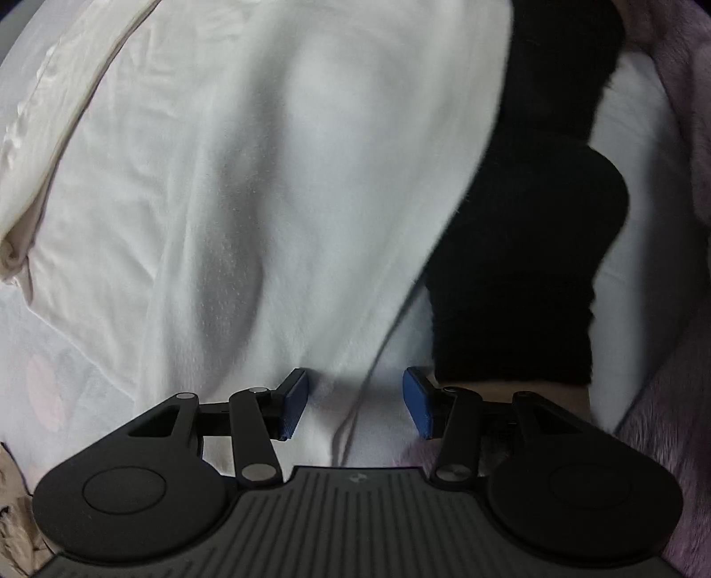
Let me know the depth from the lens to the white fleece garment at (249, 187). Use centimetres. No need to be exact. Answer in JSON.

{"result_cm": 15}

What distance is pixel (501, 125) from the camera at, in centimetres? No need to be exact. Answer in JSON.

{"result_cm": 13}

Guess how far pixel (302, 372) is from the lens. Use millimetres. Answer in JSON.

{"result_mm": 137}

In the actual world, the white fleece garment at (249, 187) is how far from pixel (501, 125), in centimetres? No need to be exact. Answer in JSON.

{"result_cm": 12}

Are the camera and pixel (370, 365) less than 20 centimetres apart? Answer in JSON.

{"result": true}

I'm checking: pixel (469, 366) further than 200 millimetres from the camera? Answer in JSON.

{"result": false}

